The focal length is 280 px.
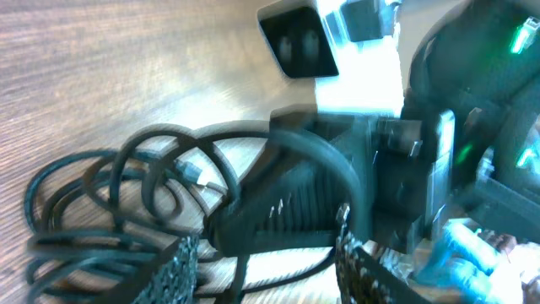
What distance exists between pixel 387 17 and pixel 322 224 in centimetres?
9.6

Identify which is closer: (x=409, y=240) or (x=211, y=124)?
(x=409, y=240)

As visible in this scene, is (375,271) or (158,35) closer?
(375,271)

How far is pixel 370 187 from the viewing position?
13.3 cm

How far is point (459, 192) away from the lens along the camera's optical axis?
17.7 centimetres

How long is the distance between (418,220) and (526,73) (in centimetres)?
9.9

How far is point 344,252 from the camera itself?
0.283 ft

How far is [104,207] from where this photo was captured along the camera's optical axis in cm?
20.2

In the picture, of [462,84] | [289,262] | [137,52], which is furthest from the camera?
[289,262]

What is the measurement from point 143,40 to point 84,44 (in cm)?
5.2

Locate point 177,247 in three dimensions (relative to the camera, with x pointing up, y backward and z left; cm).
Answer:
(-2.7, -8.0, 2.7)

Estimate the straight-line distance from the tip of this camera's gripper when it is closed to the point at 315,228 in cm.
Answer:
3.8

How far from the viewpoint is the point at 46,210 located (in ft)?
0.591

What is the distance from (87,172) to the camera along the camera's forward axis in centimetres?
20.1

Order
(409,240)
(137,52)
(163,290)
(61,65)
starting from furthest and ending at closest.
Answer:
(137,52) → (61,65) → (409,240) → (163,290)

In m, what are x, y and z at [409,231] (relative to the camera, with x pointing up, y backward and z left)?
(-0.036, -0.125, -0.064)

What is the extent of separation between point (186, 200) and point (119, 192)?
5.9 cm

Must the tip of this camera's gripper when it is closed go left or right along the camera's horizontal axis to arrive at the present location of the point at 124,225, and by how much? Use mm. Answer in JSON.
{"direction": "left", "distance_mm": 114}

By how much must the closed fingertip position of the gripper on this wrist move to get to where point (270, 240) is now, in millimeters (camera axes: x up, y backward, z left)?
(-4, -23, -1)

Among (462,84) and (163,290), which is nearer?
(163,290)

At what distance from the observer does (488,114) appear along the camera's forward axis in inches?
6.26

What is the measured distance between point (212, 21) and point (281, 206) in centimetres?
28.7

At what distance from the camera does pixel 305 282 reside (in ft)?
1.154

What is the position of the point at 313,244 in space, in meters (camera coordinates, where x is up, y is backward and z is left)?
(-0.043, -0.127, -0.020)

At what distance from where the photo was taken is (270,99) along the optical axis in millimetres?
377

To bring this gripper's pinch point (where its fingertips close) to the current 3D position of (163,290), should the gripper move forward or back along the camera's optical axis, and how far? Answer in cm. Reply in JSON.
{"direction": "back", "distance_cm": 2.8}

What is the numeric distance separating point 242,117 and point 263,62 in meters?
0.102
